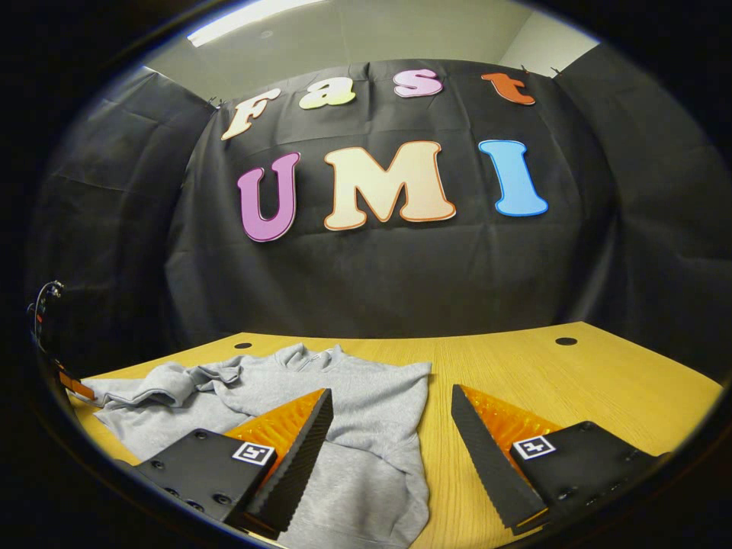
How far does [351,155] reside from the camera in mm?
696

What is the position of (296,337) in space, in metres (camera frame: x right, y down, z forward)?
(-0.234, 0.233, 0.766)

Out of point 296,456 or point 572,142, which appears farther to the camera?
point 572,142

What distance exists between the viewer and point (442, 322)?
659mm

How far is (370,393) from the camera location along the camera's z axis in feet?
1.08

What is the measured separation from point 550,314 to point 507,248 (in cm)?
27.2

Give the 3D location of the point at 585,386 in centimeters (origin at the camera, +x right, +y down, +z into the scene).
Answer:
(32.8, 19.4, 21.7)

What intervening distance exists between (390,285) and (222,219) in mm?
725

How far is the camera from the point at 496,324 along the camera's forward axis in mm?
623

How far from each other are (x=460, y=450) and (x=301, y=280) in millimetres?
674

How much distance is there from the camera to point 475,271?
0.63 meters

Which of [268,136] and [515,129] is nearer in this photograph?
[515,129]

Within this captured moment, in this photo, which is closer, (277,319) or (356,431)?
(356,431)

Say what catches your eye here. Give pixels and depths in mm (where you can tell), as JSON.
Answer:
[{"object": "garment", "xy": [359, 412], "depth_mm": 286}, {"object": "rumpled sleeve", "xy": [161, 384]}]

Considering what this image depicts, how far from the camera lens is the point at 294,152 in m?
0.75

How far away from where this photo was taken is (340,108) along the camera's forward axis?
0.72 meters

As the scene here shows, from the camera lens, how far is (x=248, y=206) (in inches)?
31.44

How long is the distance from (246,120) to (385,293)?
3.502 ft
